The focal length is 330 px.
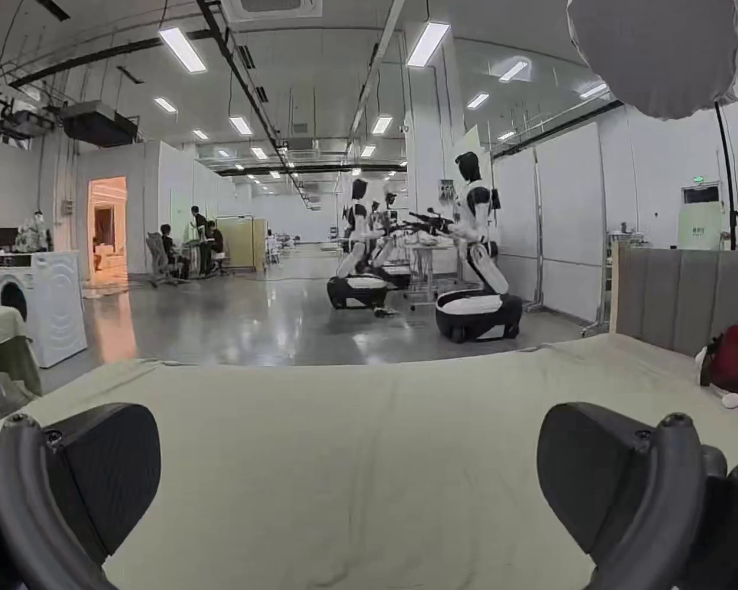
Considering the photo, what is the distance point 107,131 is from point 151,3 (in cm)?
295.5

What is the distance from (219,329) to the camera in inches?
129.33

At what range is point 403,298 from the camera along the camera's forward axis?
14.836 ft

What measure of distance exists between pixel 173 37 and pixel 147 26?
151.6 cm

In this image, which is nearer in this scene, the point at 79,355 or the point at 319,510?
the point at 319,510

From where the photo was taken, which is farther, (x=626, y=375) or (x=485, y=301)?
(x=485, y=301)

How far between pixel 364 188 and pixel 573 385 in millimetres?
3516

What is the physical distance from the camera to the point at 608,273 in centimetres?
238.4

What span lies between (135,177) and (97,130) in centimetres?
130.7

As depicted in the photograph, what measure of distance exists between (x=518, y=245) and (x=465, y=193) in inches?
61.79

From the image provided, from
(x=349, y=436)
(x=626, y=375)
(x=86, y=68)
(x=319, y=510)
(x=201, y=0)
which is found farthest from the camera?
(x=86, y=68)

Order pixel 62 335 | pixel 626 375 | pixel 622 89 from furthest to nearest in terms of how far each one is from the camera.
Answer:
pixel 62 335, pixel 622 89, pixel 626 375

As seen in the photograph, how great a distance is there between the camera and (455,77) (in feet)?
17.797

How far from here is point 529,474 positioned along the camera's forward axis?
0.519m

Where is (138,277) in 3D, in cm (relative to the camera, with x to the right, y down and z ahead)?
(-464.7, -20.6, 571.0)

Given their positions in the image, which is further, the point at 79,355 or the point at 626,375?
the point at 79,355

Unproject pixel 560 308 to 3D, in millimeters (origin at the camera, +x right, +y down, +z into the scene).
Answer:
(1932, 192, 3057)

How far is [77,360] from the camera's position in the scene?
1980mm

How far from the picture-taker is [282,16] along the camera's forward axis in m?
2.542

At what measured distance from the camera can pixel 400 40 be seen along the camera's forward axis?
5.289 meters

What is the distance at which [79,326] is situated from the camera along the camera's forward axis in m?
2.045

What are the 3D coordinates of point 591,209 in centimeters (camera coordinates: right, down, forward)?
(195.8, -67.3, 244.6)

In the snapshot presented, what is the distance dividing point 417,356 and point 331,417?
71.16 inches
